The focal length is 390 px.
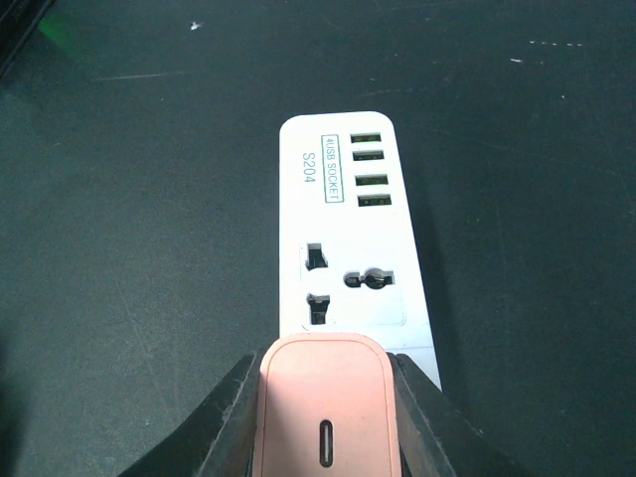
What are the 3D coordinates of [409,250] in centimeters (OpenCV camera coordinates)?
(3.5, 0.4, 14.1)

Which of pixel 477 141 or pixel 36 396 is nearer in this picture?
pixel 36 396

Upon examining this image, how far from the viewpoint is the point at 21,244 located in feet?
0.605

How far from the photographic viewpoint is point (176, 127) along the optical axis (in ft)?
0.706

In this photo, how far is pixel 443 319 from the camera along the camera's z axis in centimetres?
15.8

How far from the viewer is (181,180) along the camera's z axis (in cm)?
19.8

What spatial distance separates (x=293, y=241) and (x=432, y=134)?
0.107 meters

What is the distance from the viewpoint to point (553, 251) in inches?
6.68

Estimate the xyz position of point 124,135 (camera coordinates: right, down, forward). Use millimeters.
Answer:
(-104, -58, 215)

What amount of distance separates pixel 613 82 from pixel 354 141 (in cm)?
16.4

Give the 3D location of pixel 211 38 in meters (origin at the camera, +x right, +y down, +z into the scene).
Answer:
(-0.066, -0.131, 0.251)

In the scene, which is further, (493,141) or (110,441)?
(493,141)

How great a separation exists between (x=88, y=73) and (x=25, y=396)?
19.0 cm

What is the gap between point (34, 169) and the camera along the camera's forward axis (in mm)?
207

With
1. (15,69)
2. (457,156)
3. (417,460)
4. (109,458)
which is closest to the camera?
(417,460)

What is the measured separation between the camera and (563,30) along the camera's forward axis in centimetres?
23.8

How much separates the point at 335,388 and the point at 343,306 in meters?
0.053

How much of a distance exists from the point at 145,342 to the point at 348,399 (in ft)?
0.360

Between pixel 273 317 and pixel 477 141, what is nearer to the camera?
pixel 273 317

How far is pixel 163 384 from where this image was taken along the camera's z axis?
0.498 feet

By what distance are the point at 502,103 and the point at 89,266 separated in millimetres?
225

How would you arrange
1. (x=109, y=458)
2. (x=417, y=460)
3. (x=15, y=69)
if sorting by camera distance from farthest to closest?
1. (x=15, y=69)
2. (x=109, y=458)
3. (x=417, y=460)

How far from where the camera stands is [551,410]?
0.462 feet
